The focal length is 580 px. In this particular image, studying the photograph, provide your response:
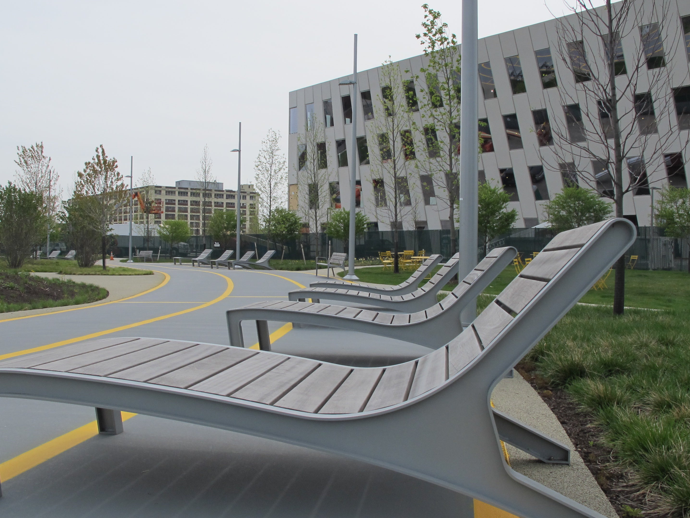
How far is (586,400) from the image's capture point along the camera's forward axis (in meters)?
3.70

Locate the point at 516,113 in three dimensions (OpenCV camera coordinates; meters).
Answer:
(10.86, -9.22, 37.38)

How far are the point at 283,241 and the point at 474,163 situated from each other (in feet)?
105

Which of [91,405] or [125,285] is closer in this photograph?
[91,405]

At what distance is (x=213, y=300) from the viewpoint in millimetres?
11049

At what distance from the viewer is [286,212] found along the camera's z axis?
37.3 metres

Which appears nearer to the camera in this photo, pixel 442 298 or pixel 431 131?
pixel 442 298

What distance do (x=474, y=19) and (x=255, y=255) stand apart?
3248 centimetres

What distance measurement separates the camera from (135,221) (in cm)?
7065

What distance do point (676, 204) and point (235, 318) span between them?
1117 inches

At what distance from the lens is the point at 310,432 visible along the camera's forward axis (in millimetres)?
1962

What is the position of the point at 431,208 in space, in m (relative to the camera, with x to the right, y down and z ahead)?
(6.06, -3.54, 41.22)

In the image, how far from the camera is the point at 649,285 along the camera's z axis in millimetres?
17315

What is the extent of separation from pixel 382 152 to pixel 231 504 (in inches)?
1033

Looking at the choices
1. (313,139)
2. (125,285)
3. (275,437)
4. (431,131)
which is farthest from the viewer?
(313,139)

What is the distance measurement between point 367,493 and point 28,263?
27594mm

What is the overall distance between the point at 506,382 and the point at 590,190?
26.4 m

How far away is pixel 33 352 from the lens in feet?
17.7

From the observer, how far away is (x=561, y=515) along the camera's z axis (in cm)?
194

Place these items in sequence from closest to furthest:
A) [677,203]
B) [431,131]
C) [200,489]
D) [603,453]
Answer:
[200,489]
[603,453]
[431,131]
[677,203]

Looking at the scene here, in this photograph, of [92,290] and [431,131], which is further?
[431,131]

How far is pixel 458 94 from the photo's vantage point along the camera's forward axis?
17.8 m

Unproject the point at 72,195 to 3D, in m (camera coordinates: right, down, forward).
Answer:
(-14.89, -3.46, 31.35)
